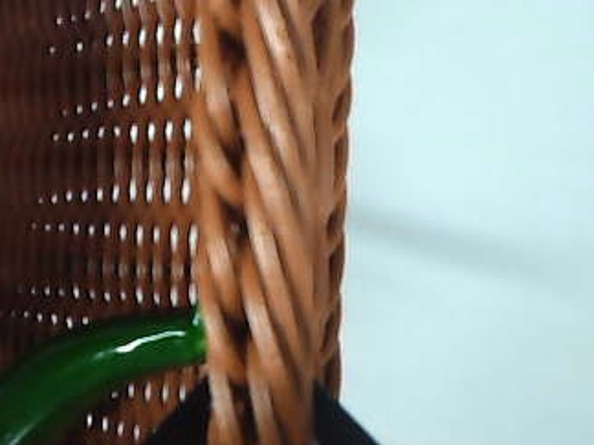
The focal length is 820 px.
Where along the depth axis is point (380, 363), counting from the camera?
28 centimeters.
I'm trying to figure out how much farther back point (356, 308) is than point (158, 444). Any idea?
19 centimeters.
Where along the depth axis is point (404, 260), counting from the camera?
28 centimeters.
How far away does point (572, 83) sit from the point where this was shot?
27 centimeters.
Depth of point (466, 24) from the viewer?
29 centimeters.
What distance separates point (545, 50) from the camera?
27 centimeters.
How far is point (545, 50) away from point (356, 308)?
11 centimeters.
